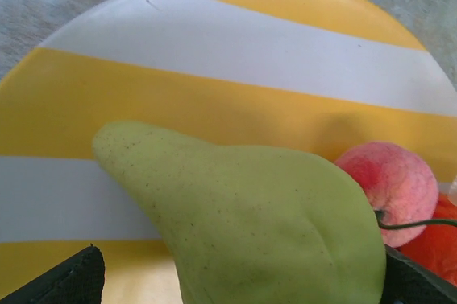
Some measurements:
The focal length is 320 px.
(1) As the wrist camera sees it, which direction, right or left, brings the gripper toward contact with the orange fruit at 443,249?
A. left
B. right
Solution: B
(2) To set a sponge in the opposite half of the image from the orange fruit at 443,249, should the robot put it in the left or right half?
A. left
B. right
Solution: A
